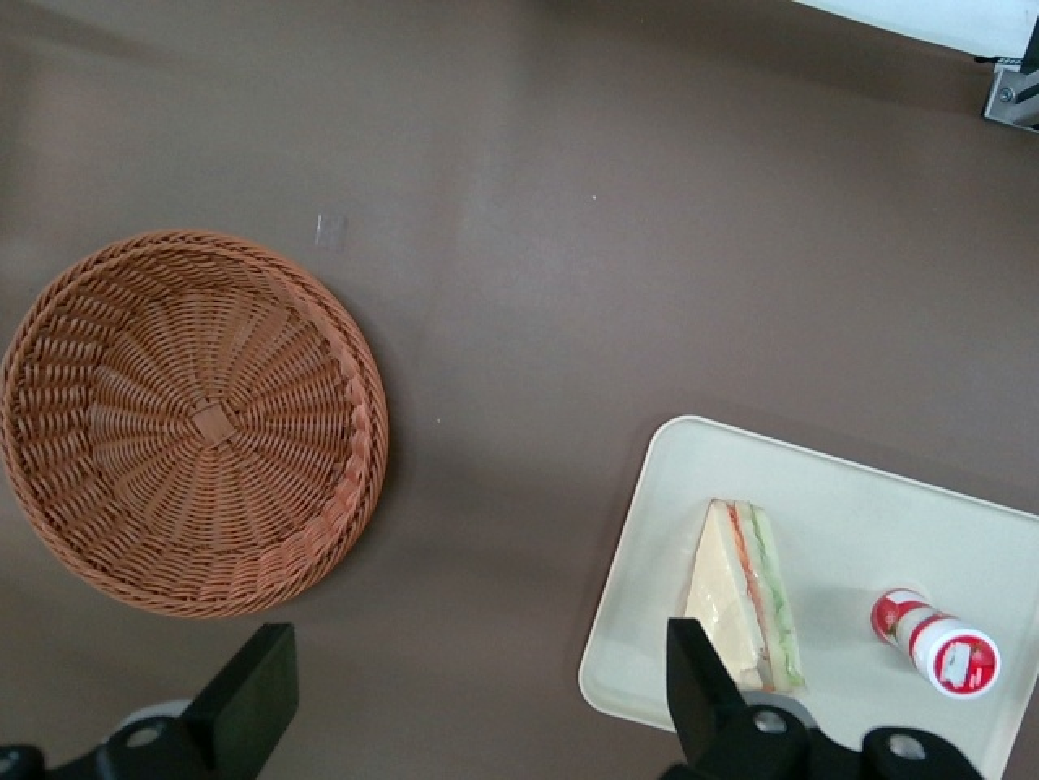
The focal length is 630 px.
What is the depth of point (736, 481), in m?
0.53
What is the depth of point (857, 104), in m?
0.51
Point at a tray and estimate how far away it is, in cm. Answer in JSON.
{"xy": [864, 532], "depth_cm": 53.0}
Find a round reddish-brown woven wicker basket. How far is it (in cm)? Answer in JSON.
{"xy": [192, 413], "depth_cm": 51.3}
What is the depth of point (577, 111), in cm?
50.7
